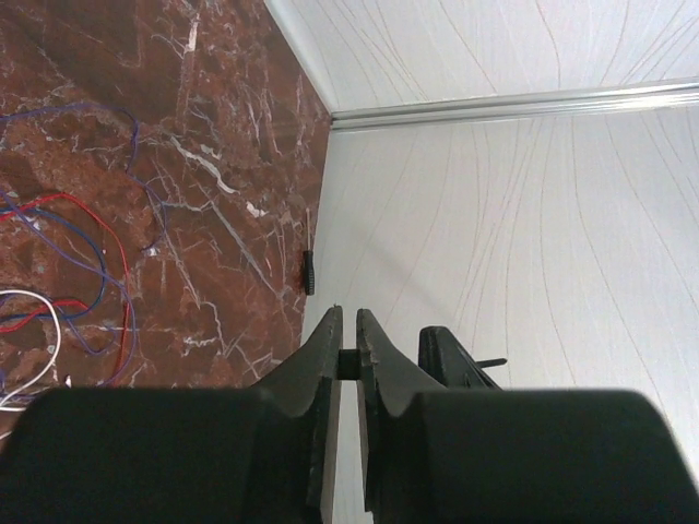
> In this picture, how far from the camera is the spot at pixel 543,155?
73.1 centimeters
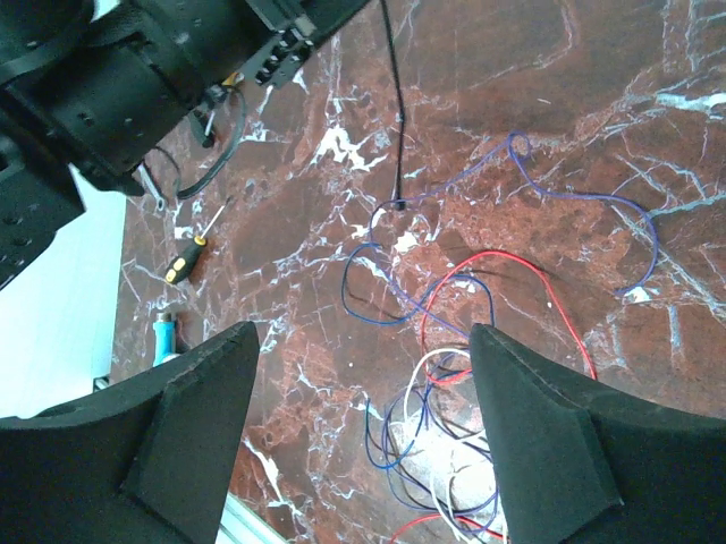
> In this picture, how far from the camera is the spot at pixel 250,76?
27.9 centimeters
